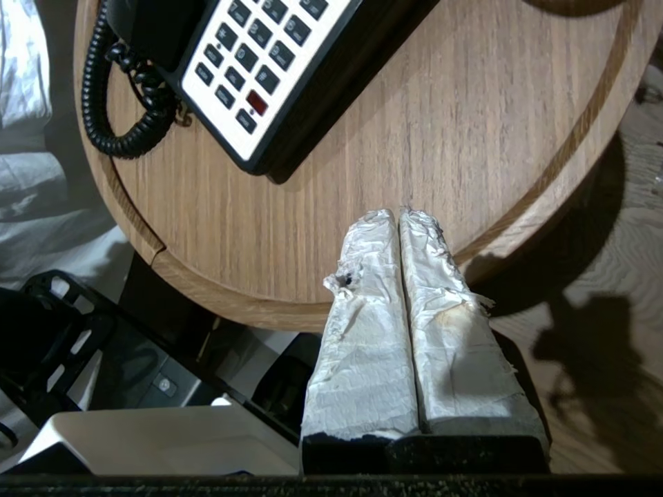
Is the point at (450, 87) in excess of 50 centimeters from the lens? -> no
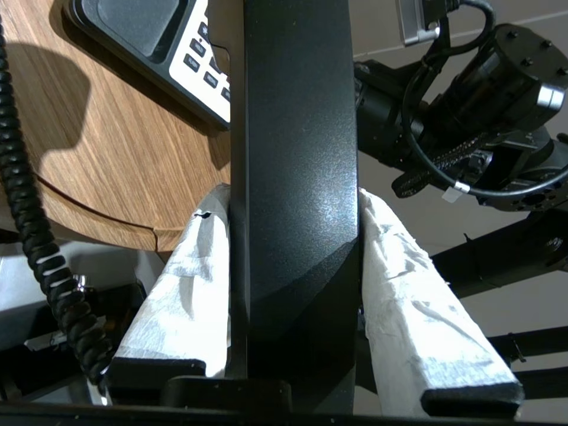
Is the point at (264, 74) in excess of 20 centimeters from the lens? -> no
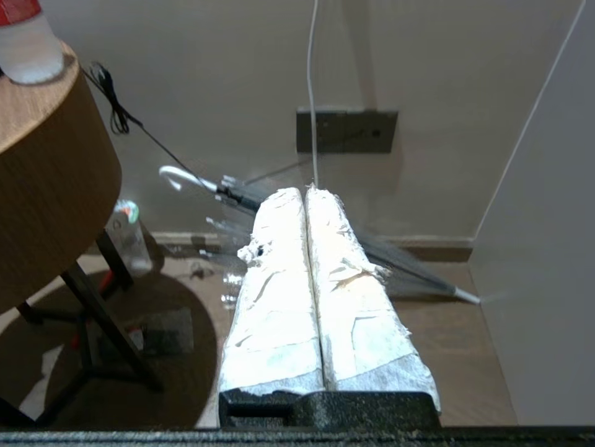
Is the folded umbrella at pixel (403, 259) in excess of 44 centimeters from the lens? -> yes
